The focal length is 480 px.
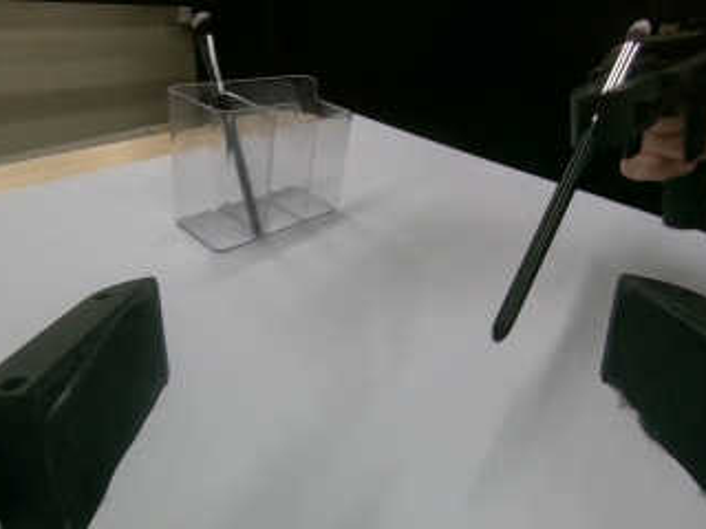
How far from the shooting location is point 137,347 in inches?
3.13

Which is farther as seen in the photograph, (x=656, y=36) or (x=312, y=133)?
(x=312, y=133)

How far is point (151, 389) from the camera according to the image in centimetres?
8.4

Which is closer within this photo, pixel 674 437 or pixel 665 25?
pixel 674 437

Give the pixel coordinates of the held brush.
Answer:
(552, 217)

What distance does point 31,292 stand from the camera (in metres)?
0.267

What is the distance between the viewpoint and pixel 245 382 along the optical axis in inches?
9.45

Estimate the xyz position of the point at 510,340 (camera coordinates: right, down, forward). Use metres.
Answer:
(0.098, 0.048, 0.303)

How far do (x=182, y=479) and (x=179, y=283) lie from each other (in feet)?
0.448

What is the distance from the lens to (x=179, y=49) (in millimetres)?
1531

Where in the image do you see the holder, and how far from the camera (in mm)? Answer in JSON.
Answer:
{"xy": [281, 155], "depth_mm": 331}

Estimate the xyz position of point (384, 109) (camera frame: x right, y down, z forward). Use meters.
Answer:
(0.072, -0.358, 1.105)

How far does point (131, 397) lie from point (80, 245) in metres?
0.279

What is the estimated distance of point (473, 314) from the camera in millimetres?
321

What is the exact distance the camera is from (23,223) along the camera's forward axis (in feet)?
1.058

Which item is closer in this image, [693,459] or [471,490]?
[693,459]

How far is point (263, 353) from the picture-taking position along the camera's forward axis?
0.848 feet

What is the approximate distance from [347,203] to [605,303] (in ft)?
0.725

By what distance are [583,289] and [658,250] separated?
0.460 feet
